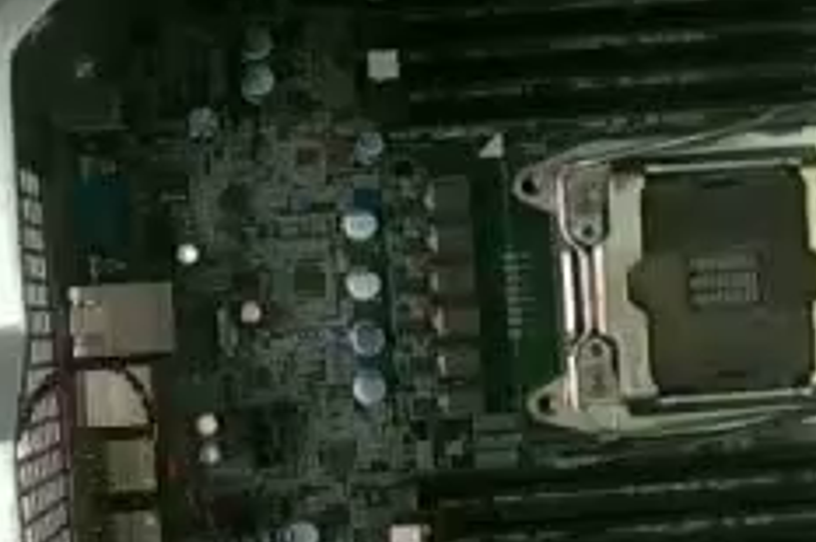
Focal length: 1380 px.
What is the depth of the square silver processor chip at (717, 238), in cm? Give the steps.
Actual size ≈ 7.5 cm
Edges: (711, 135), (730, 428)
Size in pixels = √((730 − 711)² + (428 − 135)²) = 294 px
Distance from the camera = focal length × actual size / size in pixels = 1380 × 7.5 / 294 = 35.2 cm
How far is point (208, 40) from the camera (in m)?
0.35
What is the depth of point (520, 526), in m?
0.35
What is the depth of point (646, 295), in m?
0.35
